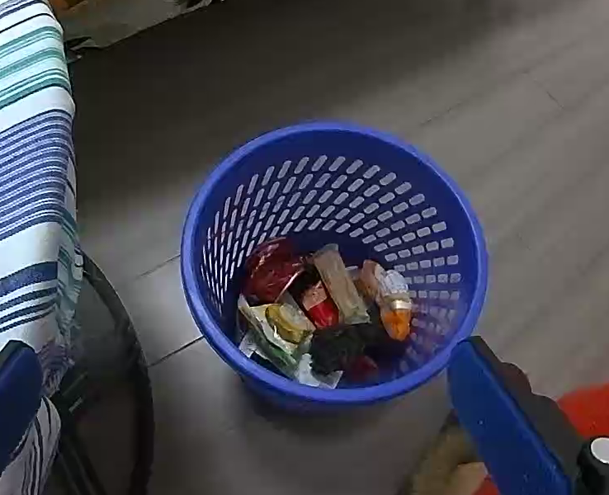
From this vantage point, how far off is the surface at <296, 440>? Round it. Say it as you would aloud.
fifty-eight centimetres
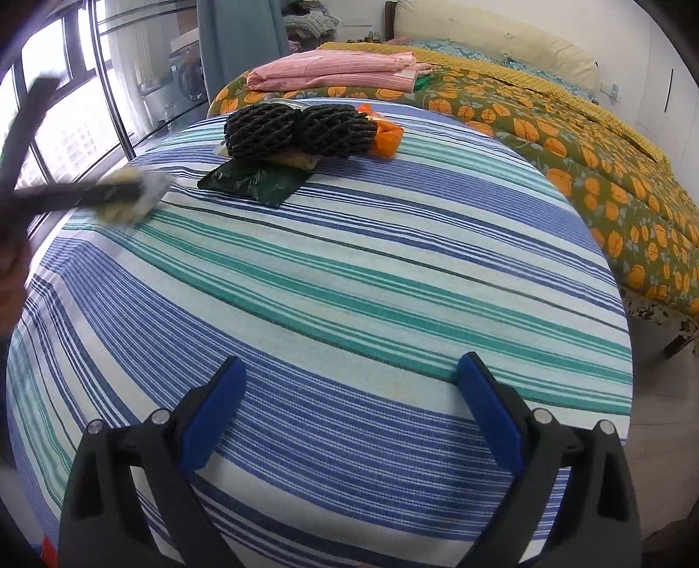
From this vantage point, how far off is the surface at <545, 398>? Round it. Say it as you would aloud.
ten centimetres
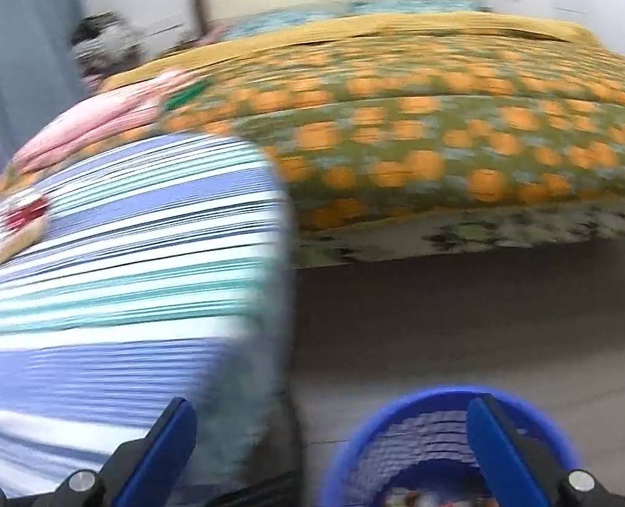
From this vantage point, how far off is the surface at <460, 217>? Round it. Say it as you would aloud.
sixty centimetres
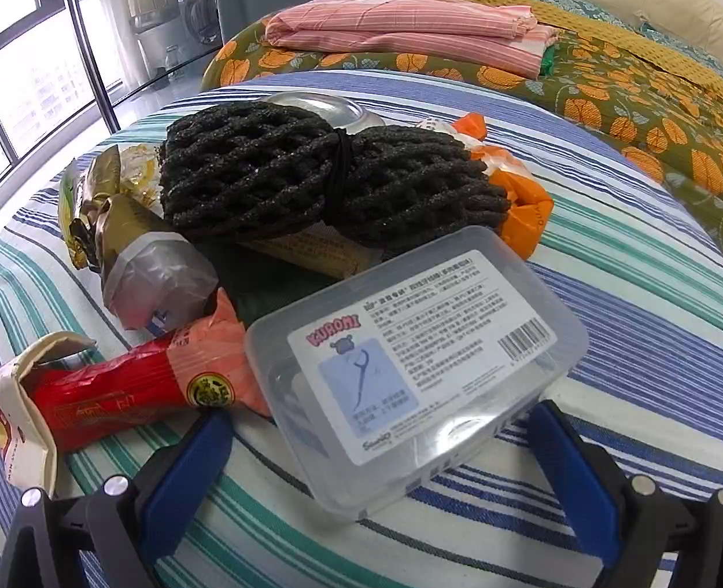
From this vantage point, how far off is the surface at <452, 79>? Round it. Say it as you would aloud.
thirty-one centimetres
